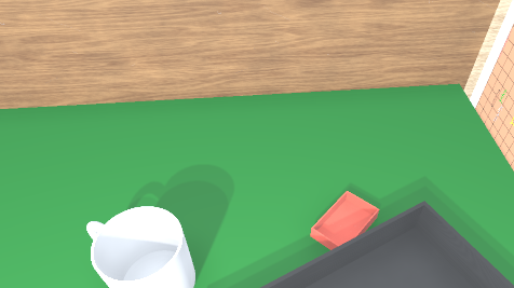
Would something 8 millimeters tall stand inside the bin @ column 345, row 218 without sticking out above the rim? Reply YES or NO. YES
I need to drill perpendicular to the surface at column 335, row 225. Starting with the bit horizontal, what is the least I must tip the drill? 90 deg
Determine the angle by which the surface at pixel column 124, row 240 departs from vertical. 1 deg
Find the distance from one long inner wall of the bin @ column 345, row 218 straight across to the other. 42 millimeters
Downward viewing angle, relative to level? 43 deg
